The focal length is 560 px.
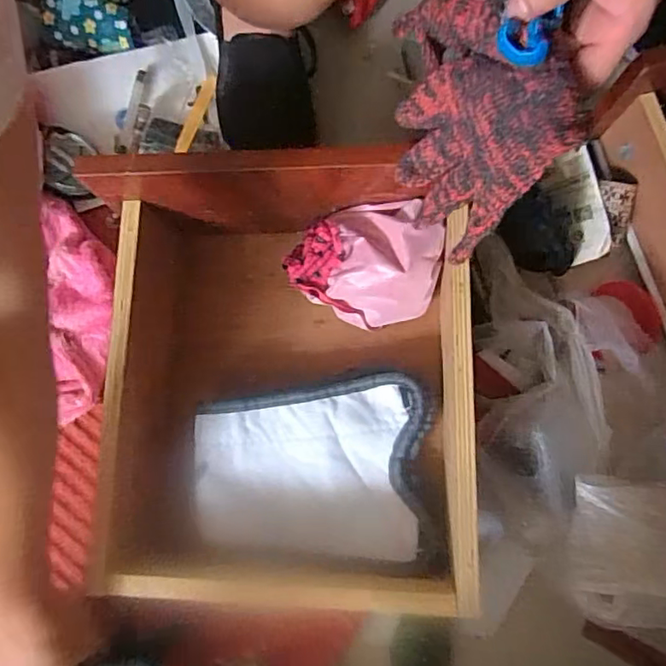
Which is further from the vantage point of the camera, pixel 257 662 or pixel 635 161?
pixel 635 161

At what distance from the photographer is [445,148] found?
34.2cm

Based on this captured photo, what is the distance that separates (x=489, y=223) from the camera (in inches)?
12.36

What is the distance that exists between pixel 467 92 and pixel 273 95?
0.289 metres

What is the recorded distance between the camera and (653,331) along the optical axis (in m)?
0.523

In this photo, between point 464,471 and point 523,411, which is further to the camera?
point 523,411

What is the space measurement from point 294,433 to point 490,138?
26.2cm

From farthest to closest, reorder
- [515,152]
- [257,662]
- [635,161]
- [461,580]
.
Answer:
[635,161]
[257,662]
[461,580]
[515,152]

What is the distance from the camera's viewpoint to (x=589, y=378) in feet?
1.453

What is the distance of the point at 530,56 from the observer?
28.2 cm

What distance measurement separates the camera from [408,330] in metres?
0.486

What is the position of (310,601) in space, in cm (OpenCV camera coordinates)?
(-1.6, 18.8, 38.9)

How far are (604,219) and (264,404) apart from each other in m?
0.346

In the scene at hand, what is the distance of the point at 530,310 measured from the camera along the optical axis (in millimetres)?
499

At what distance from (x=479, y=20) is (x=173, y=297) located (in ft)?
1.030

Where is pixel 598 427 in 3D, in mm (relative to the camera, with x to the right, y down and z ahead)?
(203, 72, 425)

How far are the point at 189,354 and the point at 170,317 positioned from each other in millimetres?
36

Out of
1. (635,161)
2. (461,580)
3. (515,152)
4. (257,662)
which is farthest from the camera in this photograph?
(635,161)

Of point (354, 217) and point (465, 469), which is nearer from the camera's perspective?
point (465, 469)

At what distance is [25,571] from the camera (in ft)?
1.072

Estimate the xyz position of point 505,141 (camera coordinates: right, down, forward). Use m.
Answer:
(0.092, -0.103, 0.298)

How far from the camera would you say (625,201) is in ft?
1.660

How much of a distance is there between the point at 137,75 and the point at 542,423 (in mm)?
505
